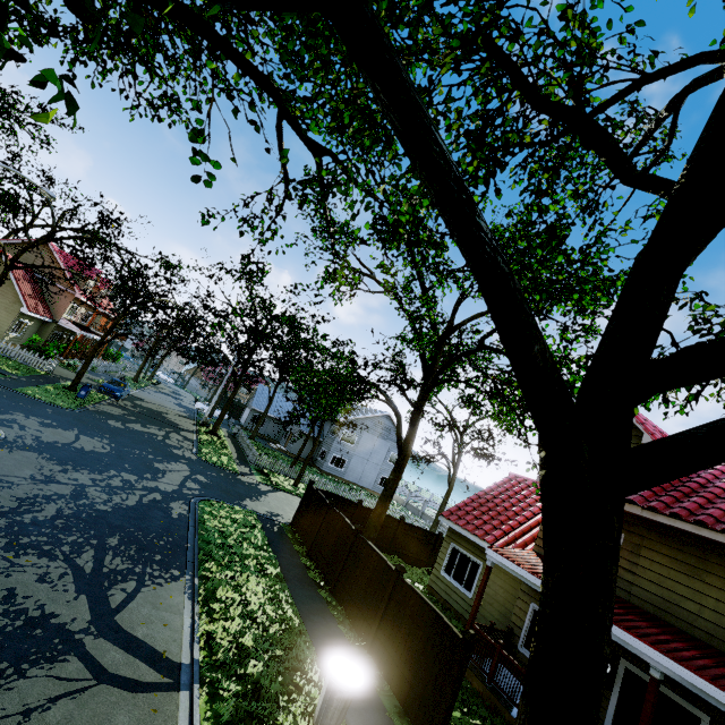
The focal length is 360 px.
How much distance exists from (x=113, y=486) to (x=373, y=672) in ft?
34.1

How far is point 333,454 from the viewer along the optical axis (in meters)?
41.5

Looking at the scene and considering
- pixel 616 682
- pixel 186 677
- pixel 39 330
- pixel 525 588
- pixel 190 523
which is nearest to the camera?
pixel 186 677

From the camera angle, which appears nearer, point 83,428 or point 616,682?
point 616,682

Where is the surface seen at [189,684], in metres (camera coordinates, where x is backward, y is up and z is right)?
(-6.30, -5.60, -3.00)

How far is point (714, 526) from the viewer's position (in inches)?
335

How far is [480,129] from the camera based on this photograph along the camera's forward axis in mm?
5965

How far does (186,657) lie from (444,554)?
1221 centimetres

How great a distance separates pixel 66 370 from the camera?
31391 millimetres

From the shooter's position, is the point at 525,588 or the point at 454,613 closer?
the point at 525,588

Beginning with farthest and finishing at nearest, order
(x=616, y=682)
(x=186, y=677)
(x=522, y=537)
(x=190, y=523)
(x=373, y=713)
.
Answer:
1. (x=522, y=537)
2. (x=190, y=523)
3. (x=616, y=682)
4. (x=373, y=713)
5. (x=186, y=677)

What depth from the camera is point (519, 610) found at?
11.7 meters

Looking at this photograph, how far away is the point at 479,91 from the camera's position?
5703 mm

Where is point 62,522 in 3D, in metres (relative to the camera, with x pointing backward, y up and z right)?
(-9.25, -4.09, -7.65)

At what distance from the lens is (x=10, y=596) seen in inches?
251

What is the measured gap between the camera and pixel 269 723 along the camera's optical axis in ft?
20.1

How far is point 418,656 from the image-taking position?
27.0ft

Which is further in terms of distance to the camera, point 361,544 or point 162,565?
point 361,544

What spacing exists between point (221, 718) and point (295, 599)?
4.86 meters

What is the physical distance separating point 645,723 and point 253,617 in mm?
8302

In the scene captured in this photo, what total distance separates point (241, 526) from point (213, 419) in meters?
34.1

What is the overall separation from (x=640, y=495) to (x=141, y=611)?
12754 millimetres

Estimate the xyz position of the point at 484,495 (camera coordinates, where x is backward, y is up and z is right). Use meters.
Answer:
(-17.56, -6.45, 5.90)
